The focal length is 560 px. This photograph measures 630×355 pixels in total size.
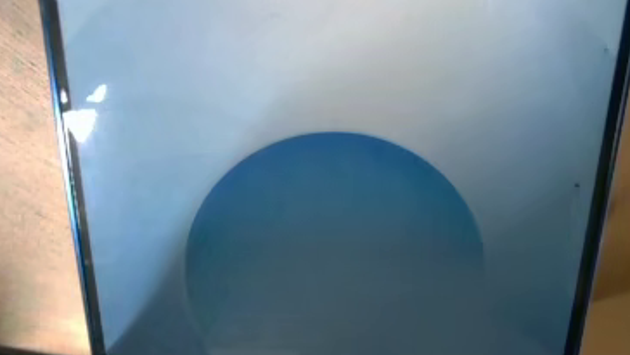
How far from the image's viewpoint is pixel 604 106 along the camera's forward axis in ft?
0.226

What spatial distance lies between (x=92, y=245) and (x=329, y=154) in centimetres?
3.5

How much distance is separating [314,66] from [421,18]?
0.014 metres

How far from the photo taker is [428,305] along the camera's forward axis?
0.080 meters

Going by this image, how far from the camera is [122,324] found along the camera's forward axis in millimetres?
83

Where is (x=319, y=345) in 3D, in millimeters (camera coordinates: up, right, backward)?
(-25, 1, -83)

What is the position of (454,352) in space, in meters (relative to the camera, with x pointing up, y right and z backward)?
(-0.026, 0.021, -0.082)

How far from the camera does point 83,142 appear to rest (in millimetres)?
75

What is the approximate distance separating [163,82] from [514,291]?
0.055 meters

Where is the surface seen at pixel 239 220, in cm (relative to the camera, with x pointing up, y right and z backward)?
(-0.6, -1.0, -7.7)

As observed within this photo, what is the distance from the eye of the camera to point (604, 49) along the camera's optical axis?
0.067 m

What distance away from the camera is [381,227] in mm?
76

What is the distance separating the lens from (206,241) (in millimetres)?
78

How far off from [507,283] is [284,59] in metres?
0.043

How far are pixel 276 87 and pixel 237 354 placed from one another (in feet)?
0.132

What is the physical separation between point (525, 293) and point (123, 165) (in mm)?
58

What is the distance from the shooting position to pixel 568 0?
0.066m

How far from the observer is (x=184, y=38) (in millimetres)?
70
